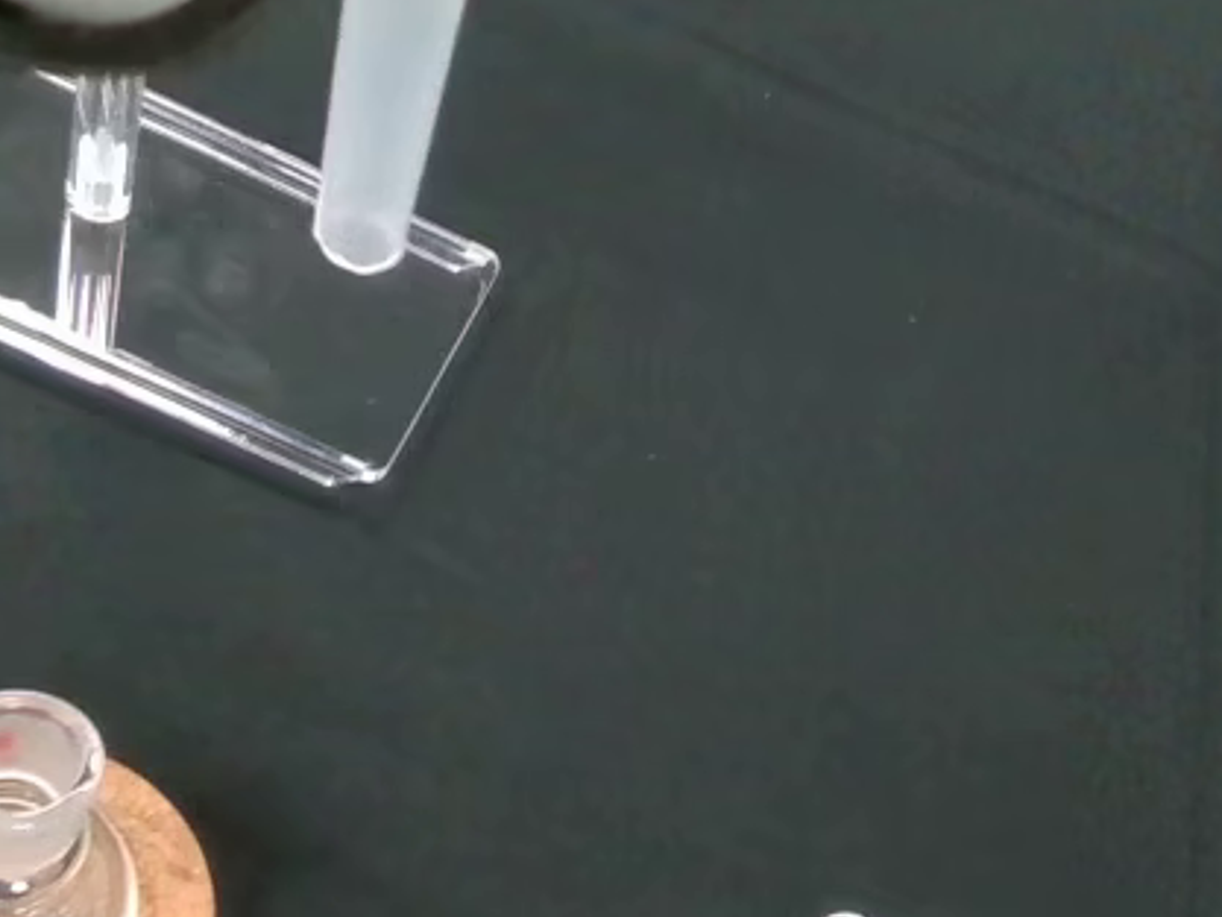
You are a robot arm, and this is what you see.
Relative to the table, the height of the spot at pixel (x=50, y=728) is 4 in.
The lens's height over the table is 14 in.
